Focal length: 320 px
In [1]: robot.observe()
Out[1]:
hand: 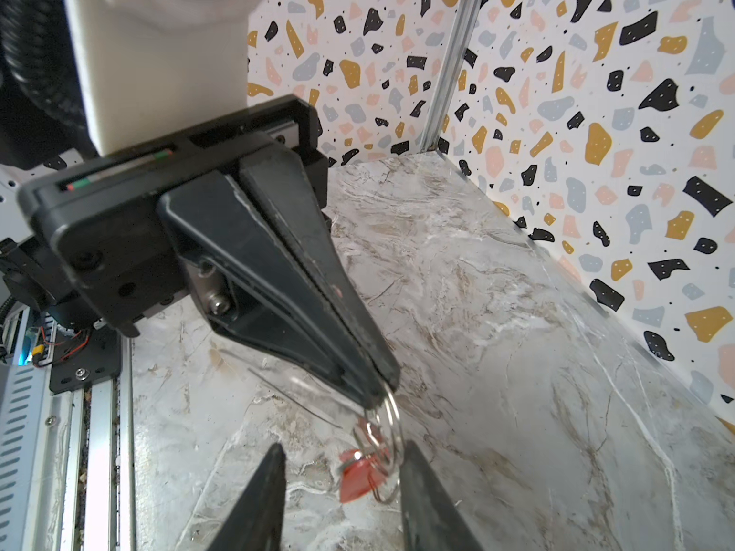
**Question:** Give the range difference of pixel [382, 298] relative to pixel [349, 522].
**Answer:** 18.9 centimeters.

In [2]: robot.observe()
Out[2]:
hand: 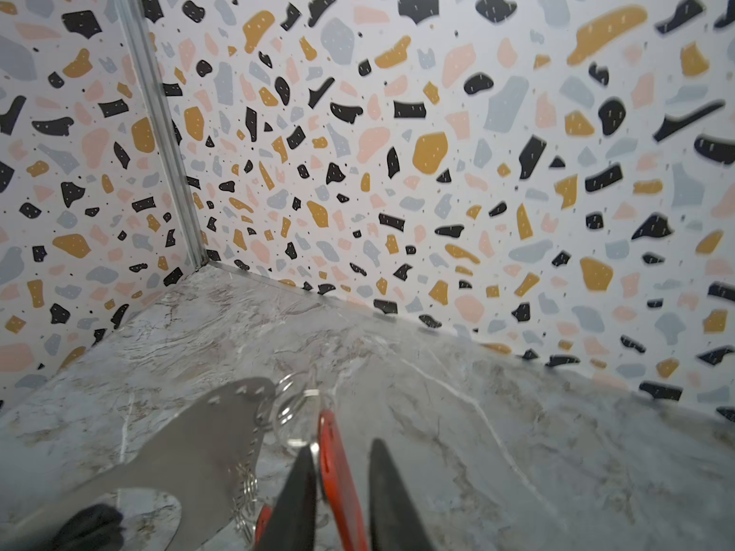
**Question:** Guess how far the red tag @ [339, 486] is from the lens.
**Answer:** 8.1 centimeters.

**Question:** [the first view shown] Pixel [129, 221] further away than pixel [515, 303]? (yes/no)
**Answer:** No.

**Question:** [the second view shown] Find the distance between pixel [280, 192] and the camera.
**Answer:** 68.0 centimeters.

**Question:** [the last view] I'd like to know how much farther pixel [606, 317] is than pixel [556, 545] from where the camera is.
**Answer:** 16.7 centimeters.

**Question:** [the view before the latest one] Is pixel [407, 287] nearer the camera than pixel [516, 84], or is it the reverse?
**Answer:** Pixel [407, 287].

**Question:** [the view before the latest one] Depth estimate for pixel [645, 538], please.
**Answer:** 37.4 centimeters.

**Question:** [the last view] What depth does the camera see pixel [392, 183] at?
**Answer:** 59.2 centimeters.

